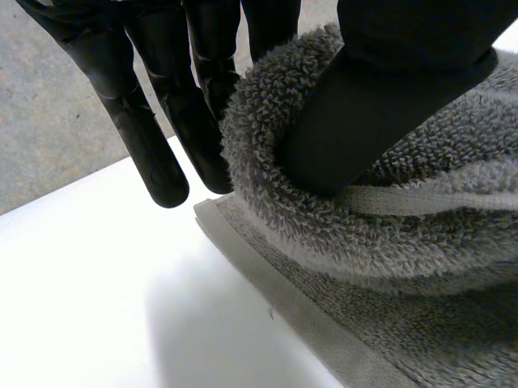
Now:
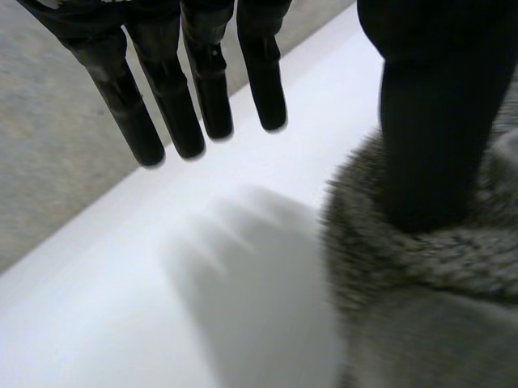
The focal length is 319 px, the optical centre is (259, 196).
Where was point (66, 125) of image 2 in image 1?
[44, 121]
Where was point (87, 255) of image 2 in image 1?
[29, 236]
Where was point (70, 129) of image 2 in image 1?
[47, 125]
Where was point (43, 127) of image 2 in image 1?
[23, 118]
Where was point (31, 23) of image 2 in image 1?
[32, 33]
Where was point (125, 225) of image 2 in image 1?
[67, 218]
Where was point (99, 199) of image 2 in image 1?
[60, 189]
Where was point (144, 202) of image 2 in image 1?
[91, 201]
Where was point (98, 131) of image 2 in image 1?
[71, 131]
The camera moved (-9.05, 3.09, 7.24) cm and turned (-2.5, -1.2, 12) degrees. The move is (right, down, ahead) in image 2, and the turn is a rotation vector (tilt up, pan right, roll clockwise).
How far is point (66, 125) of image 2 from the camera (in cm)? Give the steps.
In image 1: (44, 121)
Lens distortion: small
With the camera's turn undone = (44, 121) rotated by (2.5, 1.2, -12) degrees = (40, 153)
Disparity in y = 153 - 125 = 28 px
Pixels from centre = 153 - 196 = -43 px
Depth = (focal length · move down - pixels from centre · move ahead) / disparity = (319 · 3.09 - (-43) · 7.24) / 28 = (985.71 - (-311.32)) / 28 = 1297.03 / 28 = 46.3 cm
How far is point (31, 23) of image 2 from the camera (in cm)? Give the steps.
In image 1: (32, 33)
Lens distortion: small
With the camera's turn undone = (32, 33) rotated by (2.5, 1.2, -12) degrees = (7, 69)
Disparity in y = 69 - 23 = 46 px
Pixels from centre = 69 - 196 = -127 px
Depth = (focal length · move down - pixels from centre · move ahead) / disparity = (319 · 3.09 - (-127) · 7.24) / 46 = (985.71 - (-919.48)) / 46 = 1905.19 / 46 = 41.4 cm
